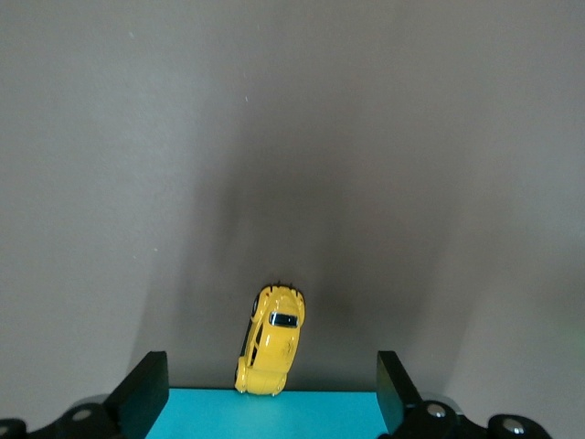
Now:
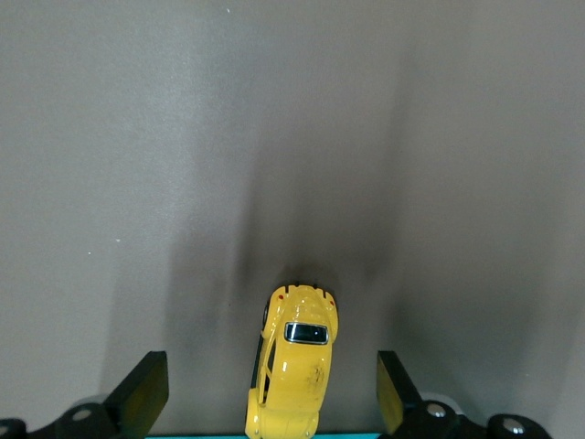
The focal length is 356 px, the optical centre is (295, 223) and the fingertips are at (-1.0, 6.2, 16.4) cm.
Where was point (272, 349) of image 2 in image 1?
[259, 330]
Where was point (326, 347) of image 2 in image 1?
[296, 329]
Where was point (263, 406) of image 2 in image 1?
[250, 368]
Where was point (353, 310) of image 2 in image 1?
[315, 304]
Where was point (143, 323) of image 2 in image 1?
[169, 308]
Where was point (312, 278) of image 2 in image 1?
[288, 281]
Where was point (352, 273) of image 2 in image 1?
[316, 279]
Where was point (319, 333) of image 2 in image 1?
[291, 320]
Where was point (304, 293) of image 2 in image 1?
[283, 292]
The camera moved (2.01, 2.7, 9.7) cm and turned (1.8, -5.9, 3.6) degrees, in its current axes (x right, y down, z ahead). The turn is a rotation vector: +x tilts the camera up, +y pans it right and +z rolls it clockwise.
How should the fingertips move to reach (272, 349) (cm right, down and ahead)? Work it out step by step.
In image 1: (259, 330)
Lens distortion: small
With the camera's turn undone = (259, 330) rotated by (-1.8, 5.9, -3.6) degrees = (303, 343)
Parallax in x = 303 - 272 = 31 px
Pixels from centre = 303 - 295 = 8 px
Depth = (focal length × move right - pixels from centre × move ahead) / parallax = (356 × 2.01 - 8 × 9.7) / 31 = (715.56 - 77.6) / 31 = 637.96 / 31 = 20.6 cm
Right of the camera = (x - centre x) × depth / focal length = (272 - 295) × 20.6 / 356 = -1.3 cm
Down from the camera = (y - centre y) × depth / focal length = (349 - 223) × 20.6 / 356 = 7.3 cm
From the fingertips = (right, down, depth) - fingertips = (-1.3, 7.3, 20.6) - (-1.0, 6.2, 16.4) = (-0.3, 1.1, 4.2) cm
Between the fingers? no
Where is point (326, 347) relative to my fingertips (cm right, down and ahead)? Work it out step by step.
In image 1: (296, 329)
Lens distortion: small
With the camera's turn undone = (296, 329) rotated by (-1.8, 5.9, -3.6) degrees = (340, 341)
Parallax in x = 340 - 326 = 14 px
Pixels from centre = 340 - 295 = 45 px
Depth = (focal length × move right - pixels from centre × move ahead) / parallax = (356 × 2.01 - 45 × 9.7) / 14 = (715.56 - 436.5) / 14 = 279.06 / 14 = 19.9 cm
Right of the camera = (x - centre x) × depth / focal length = (326 - 295) × 19.9 / 356 = 1.7 cm
Down from the camera = (y - centre y) × depth / focal length = (347 - 223) × 19.9 / 356 = 6.9 cm
From the fingertips = (right, down, depth) - fingertips = (1.7, 6.9, 19.9) - (-1.0, 6.2, 16.4) = (2.7, 0.7, 3.5) cm
Between the fingers? no
